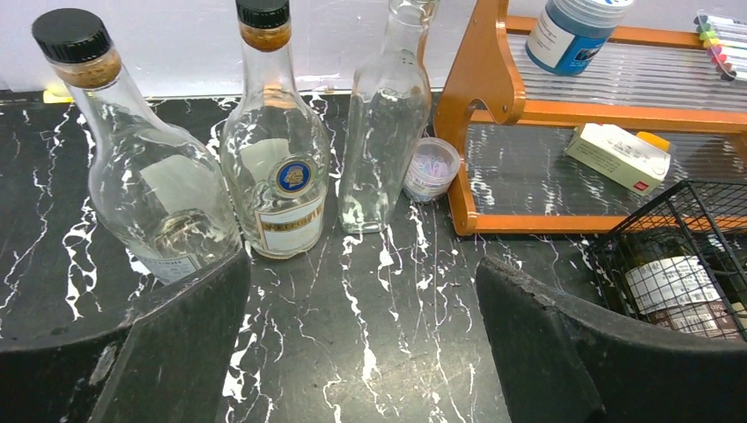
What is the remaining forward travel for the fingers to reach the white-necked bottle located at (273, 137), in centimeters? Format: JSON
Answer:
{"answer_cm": 12.6}
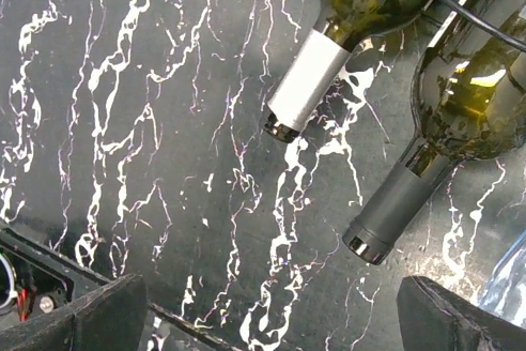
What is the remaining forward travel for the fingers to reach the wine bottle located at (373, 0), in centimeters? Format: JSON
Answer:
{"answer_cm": 18.2}
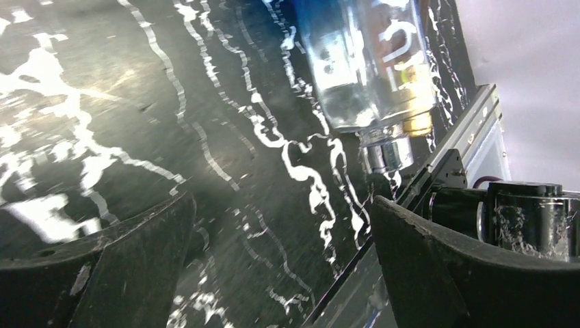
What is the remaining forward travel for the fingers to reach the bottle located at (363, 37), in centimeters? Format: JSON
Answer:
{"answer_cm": 9.4}
